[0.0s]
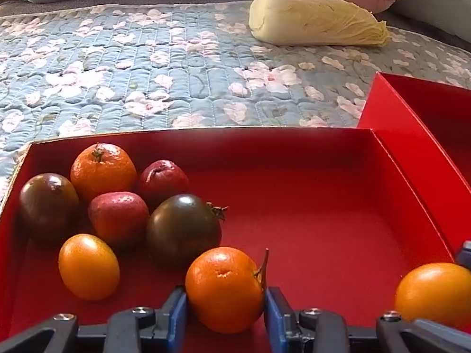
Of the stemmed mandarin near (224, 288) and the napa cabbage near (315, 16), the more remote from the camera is the napa cabbage.
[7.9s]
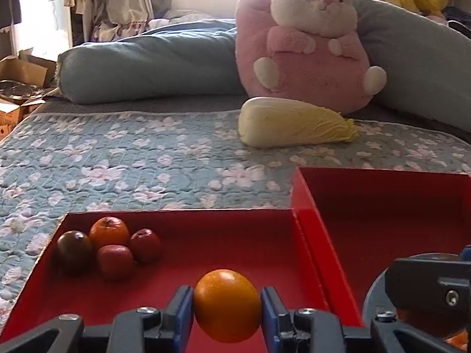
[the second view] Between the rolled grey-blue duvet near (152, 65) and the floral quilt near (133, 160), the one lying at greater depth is the rolled grey-blue duvet.
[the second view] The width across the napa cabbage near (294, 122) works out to 74 millimeters.
